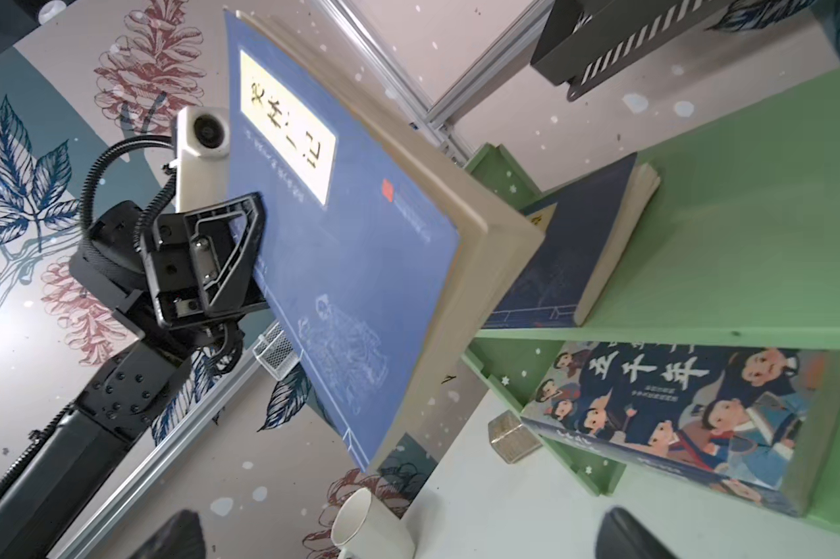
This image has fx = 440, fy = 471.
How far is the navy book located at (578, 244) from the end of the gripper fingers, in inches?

Roughly 10.4 in

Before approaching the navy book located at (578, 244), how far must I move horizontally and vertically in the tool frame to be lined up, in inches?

Right by 5.1 in, down by 1.4 in

